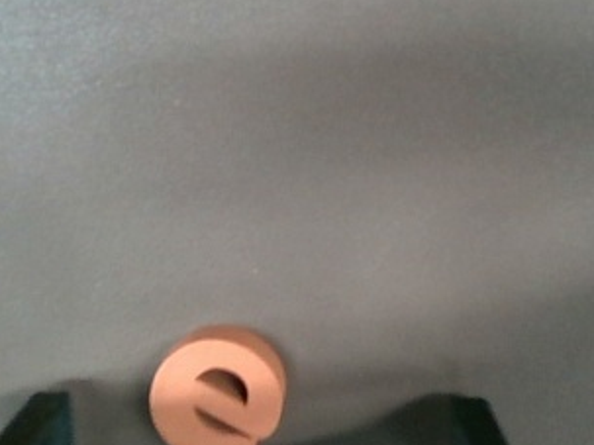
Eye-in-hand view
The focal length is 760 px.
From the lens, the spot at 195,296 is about fifteen centimetres away.
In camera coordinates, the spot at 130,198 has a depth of fifteen centimetres.
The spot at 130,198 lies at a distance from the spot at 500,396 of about eight centimetres.
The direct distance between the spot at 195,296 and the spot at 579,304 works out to eight centimetres.
